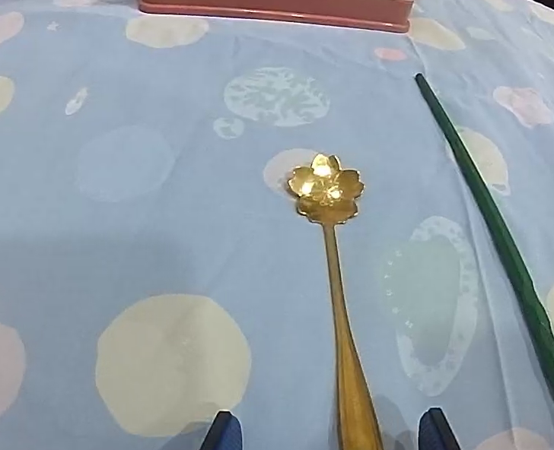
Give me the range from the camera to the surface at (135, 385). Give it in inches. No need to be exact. 5 inches or so.
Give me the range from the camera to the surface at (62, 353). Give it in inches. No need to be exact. 5 inches or so.
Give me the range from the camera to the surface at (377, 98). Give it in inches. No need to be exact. 9 inches or so.
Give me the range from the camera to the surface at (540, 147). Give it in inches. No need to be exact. 9 inches or so.
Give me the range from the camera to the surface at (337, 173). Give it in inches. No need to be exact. 7 inches or so.
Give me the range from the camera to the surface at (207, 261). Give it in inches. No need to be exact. 6 inches or so.
